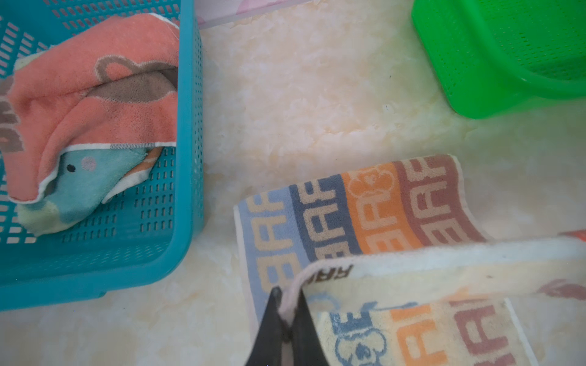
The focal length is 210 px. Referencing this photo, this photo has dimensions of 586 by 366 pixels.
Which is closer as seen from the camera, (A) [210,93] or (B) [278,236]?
(B) [278,236]

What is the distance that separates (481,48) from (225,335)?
362mm

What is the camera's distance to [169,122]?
9.92 inches

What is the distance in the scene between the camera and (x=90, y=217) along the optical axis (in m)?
0.258

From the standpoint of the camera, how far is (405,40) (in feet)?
1.004

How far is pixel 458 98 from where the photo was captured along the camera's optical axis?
250 millimetres

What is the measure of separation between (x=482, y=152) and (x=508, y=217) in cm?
7.7

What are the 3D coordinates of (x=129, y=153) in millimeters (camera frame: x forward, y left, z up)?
(241, 184, 31)

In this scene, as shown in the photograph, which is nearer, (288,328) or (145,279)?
(288,328)

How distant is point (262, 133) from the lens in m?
0.279

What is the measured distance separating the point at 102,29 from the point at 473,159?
458 mm

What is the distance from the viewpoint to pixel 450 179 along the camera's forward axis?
233 mm

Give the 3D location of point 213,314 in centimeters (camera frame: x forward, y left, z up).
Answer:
(22.6, 8.0, -13.6)

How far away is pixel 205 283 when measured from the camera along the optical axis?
23.4 centimetres

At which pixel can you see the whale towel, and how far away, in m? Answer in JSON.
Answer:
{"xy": [82, 183], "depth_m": 0.235}

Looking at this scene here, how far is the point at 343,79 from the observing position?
0.967 ft

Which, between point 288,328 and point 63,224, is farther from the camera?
point 63,224

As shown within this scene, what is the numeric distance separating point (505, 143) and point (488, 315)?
192mm
